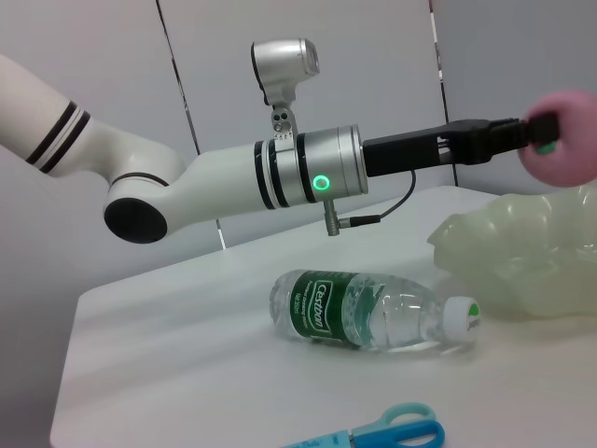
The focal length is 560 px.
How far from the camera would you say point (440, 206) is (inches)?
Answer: 32.8
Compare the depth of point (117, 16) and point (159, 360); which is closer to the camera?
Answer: point (159, 360)
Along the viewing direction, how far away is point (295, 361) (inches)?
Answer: 18.8
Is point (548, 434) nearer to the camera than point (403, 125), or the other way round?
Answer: point (548, 434)
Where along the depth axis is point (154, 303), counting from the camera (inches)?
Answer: 27.3
